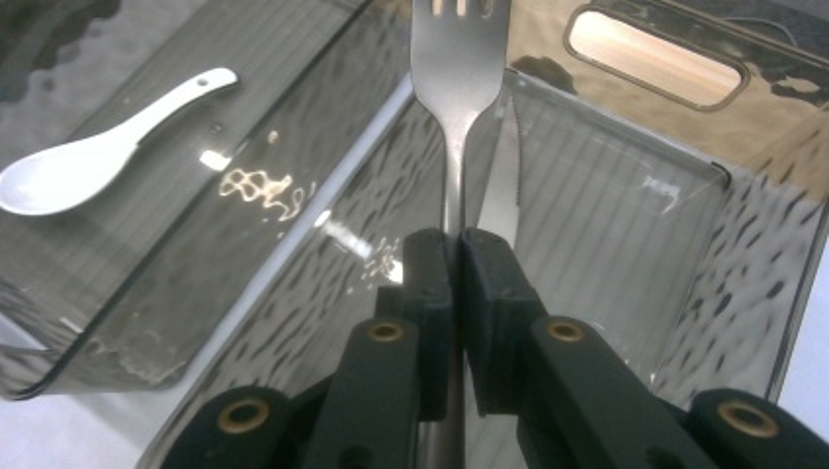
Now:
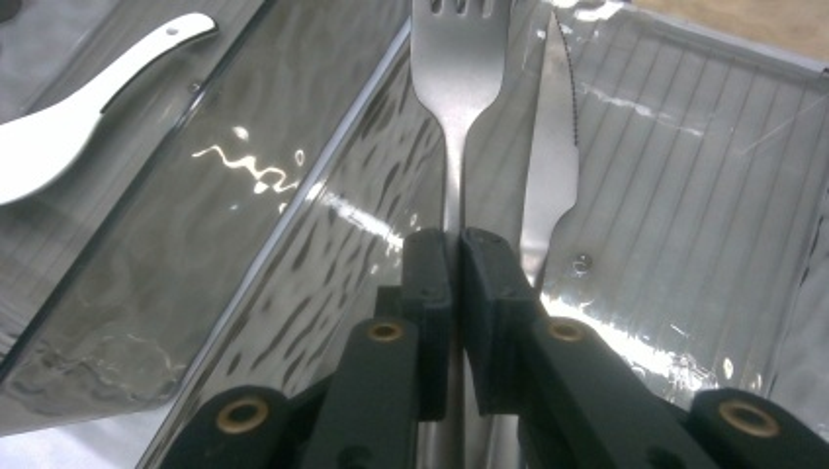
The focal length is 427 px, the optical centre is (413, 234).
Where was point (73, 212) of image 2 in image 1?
[104, 224]
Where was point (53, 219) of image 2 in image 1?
[86, 228]
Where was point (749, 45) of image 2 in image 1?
[659, 137]
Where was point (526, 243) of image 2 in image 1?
hidden
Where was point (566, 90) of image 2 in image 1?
[515, 159]
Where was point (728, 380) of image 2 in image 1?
hidden
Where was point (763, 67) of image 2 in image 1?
[668, 155]
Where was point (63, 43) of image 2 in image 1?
[109, 83]
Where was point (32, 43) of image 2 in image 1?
[85, 83]
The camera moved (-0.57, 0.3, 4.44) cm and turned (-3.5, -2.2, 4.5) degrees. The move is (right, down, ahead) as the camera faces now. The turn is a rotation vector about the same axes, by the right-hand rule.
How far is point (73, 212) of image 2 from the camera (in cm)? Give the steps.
Same point in image 1: (104, 224)
Lens distortion: small
With the camera's turn undone = (104, 224) rotated by (3.5, 2.2, -4.5) degrees = (127, 222)
Parallax in x = 127 − 73 = 54 px
Pixels from centre = 127 − 413 = -286 px
Depth = (focal length × move right − pixels from centre × move ahead) ÷ parallax = (427 × (-0.57) − (-286) × 4.44) ÷ 54 = (-243.39 − (-1269.84)) ÷ 54 = 1026.45 ÷ 54 = 19.0 cm
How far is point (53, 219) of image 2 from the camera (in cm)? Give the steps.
Same point in image 1: (86, 228)
Lens distortion: small
With the camera's turn undone = (86, 228) rotated by (3.5, 2.2, -4.5) degrees = (111, 227)
Parallax in x = 111 − 53 = 58 px
Pixels from centre = 111 − 413 = -302 px
Depth = (focal length × move right − pixels from centre × move ahead) ÷ parallax = (427 × (-0.57) − (-302) × 4.44) ÷ 58 = (-243.39 − (-1340.88)) ÷ 58 = 1097.49 ÷ 58 = 18.9 cm
